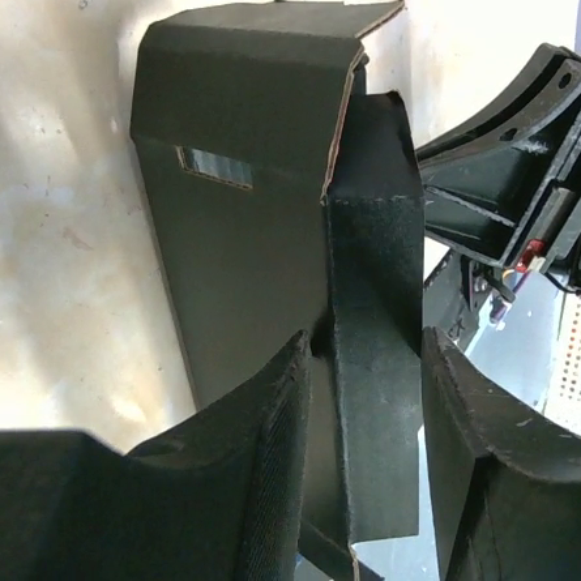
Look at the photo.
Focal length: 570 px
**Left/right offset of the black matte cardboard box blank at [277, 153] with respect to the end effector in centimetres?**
2.1 cm to the left

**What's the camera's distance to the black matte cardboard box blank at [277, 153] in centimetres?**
12.7 cm

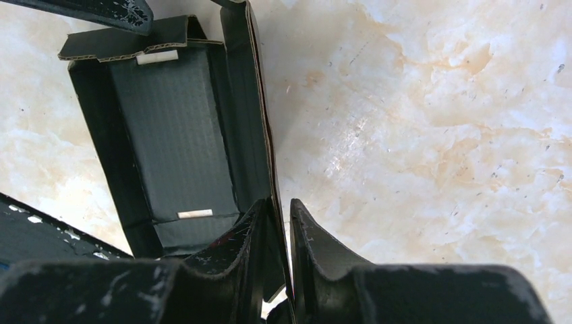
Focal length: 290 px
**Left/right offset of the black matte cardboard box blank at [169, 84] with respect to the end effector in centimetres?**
7.7 cm to the left

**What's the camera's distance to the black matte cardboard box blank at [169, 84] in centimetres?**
20.3 cm

